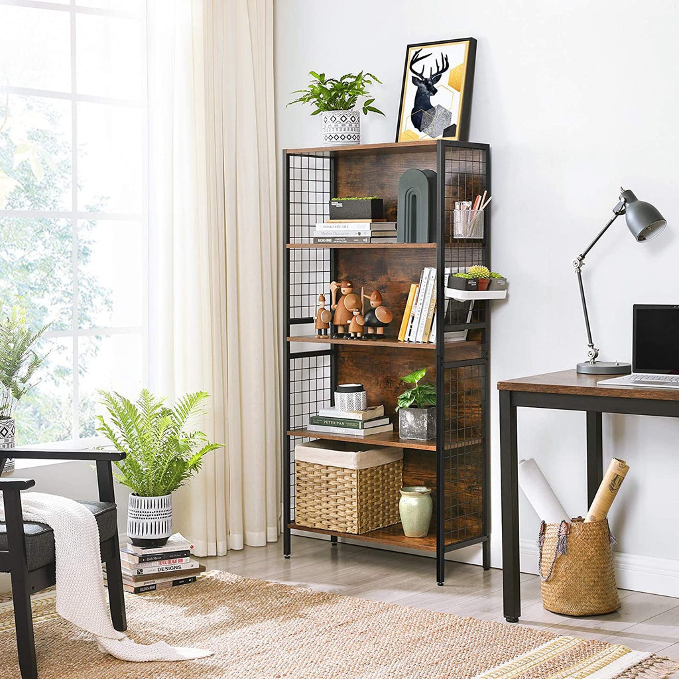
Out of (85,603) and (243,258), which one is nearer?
(85,603)

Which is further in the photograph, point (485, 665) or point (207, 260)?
point (207, 260)

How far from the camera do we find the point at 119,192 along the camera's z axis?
14.1 ft

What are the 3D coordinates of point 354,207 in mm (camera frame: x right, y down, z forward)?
(61, -539, 4078)

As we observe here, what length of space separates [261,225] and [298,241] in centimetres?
22

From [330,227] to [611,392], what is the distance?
1.51m

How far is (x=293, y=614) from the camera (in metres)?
3.39

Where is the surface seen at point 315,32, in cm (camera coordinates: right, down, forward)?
(-11, -137, 448)

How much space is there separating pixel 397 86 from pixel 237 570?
2.11 m

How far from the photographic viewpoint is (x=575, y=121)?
3764 mm

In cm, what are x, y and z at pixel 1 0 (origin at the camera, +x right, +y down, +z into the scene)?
(-131, -132, 389)

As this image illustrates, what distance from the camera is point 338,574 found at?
3949mm

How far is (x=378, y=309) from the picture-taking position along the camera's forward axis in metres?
4.10

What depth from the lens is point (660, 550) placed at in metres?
3.65

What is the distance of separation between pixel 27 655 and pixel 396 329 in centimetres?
206

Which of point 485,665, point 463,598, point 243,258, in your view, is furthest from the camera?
point 243,258

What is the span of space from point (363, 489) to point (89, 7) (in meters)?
2.28

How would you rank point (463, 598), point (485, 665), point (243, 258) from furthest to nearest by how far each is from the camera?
point (243, 258) → point (463, 598) → point (485, 665)

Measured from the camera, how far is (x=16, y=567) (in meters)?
2.76

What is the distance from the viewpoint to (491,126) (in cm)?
397

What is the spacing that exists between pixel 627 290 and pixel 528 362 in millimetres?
482

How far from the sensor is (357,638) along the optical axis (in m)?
3.15
